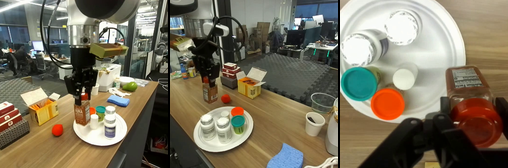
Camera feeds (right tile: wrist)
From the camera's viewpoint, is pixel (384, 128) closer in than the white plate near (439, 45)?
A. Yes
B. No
B. No
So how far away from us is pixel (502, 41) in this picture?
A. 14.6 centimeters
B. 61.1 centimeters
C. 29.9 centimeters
C. 29.9 centimeters
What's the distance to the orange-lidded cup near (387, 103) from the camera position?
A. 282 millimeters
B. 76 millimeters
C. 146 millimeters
A. 282 millimeters
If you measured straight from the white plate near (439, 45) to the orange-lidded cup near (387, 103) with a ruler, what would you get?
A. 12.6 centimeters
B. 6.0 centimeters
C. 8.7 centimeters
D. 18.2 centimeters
A. 12.6 centimeters
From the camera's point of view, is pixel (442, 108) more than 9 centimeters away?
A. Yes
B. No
A. Yes
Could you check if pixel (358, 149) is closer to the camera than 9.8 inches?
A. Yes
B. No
B. No
